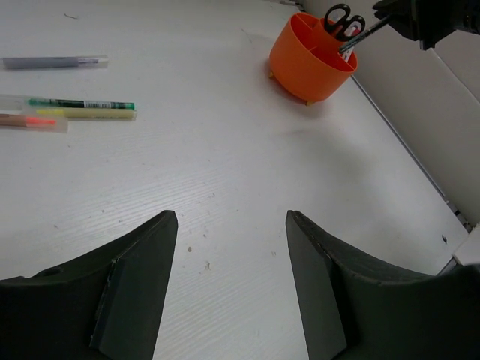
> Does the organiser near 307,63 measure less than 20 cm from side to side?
yep
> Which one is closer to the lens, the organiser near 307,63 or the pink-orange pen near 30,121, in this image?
pink-orange pen
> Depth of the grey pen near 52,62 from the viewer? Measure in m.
0.352
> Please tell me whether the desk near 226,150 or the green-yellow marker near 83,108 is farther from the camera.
desk
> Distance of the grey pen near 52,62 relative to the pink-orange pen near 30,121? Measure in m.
0.095
